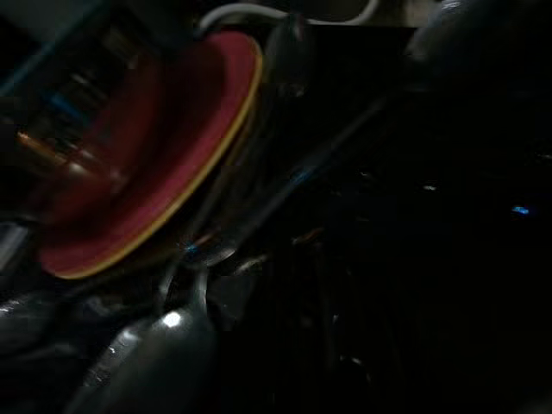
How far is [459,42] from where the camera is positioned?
0.337 ft

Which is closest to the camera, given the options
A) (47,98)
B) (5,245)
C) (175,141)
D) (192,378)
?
(192,378)

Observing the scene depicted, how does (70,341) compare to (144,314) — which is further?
(70,341)

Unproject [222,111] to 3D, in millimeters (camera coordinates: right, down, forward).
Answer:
(-33, -59, 209)

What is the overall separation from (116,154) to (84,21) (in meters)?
0.072

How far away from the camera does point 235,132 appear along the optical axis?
7.18 inches

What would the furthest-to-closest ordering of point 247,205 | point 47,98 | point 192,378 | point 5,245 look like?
1. point 5,245
2. point 47,98
3. point 247,205
4. point 192,378

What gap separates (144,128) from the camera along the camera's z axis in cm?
21.9

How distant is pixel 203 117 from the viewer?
0.749ft

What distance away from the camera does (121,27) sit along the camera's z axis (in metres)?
0.195

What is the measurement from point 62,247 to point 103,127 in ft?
0.288

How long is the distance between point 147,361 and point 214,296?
0.026m

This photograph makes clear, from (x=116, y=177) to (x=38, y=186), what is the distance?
4.1 cm

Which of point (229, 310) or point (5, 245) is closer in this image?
point (229, 310)

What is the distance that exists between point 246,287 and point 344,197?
0.046 meters

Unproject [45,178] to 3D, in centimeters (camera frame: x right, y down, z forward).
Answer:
(-12.7, -1.7, 18.7)

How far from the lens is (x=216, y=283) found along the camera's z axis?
0.341 feet

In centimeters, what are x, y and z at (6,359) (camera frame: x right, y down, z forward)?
(-17.5, 9.8, 22.1)

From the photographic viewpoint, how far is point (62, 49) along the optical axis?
165 mm

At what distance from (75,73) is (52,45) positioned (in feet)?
0.055

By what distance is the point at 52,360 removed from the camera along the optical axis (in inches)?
8.37

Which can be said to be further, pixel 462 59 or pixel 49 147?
pixel 49 147

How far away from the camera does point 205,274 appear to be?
10.6 cm
